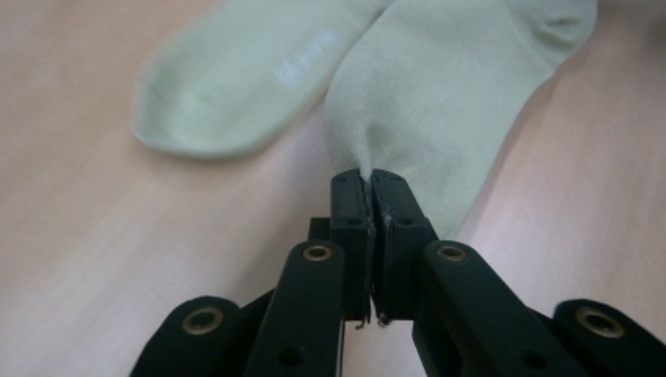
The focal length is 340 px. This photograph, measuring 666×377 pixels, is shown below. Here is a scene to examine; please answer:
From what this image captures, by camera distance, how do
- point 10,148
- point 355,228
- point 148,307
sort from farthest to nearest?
point 10,148
point 148,307
point 355,228

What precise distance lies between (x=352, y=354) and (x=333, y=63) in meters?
0.147

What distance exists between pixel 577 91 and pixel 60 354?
0.270 meters

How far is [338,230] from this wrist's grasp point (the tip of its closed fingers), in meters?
0.035

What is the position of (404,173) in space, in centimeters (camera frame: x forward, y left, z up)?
(13.5, -2.8, 0.6)

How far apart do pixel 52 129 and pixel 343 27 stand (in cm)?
16.3

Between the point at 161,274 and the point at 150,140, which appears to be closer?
the point at 161,274

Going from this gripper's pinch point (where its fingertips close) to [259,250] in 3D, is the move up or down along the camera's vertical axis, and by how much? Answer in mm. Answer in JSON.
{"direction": "down", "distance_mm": 19}

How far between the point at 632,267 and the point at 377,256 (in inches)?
5.47

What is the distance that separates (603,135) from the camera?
0.175 m

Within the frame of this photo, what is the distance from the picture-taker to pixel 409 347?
13.3 cm

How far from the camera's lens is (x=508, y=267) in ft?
0.479

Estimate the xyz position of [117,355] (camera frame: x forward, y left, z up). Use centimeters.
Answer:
(13.0, 8.3, -6.4)

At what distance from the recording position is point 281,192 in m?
0.159

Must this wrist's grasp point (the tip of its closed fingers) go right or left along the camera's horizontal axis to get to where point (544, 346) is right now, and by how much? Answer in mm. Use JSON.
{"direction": "right", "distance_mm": 21}

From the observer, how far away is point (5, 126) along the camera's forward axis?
0.167 meters

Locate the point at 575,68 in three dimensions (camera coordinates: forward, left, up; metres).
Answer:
(0.192, -0.138, 0.069)

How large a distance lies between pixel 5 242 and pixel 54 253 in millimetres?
22

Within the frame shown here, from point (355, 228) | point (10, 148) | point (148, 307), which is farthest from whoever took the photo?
point (10, 148)

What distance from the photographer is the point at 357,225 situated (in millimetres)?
80

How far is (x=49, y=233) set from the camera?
0.147m

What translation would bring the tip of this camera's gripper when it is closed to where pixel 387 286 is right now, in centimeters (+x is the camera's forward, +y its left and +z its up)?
(-3.4, -0.3, -1.5)

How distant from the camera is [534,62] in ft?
0.596

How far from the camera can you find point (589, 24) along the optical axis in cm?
18.5

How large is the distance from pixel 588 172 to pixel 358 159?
125mm

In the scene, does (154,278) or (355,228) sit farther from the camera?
(154,278)

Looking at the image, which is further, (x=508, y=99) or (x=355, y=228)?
(x=508, y=99)
